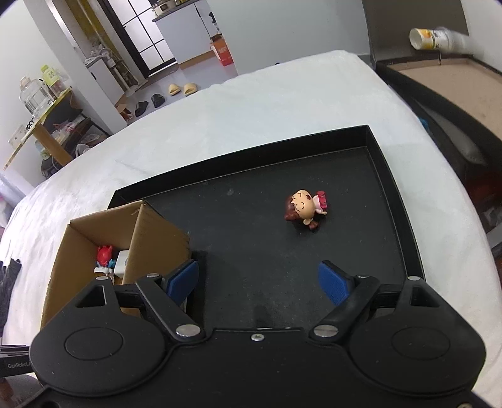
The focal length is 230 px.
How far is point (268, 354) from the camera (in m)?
0.049
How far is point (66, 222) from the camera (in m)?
0.407
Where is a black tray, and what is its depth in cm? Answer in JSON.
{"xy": [259, 260], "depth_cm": 21.7}
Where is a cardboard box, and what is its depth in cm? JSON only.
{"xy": [218, 45], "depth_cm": 153.2}
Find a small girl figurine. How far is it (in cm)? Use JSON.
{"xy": [302, 206], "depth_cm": 20.3}
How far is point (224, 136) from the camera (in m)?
0.354
